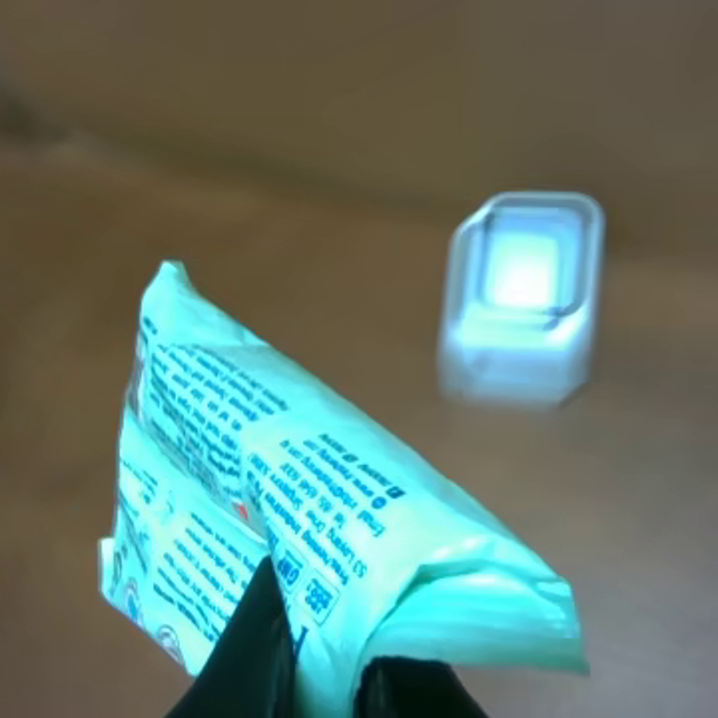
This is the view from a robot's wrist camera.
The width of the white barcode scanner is 0.104 m.
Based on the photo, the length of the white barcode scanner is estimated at 0.157 m.
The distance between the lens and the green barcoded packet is 0.091 m.
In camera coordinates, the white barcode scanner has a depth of 0.459 m.
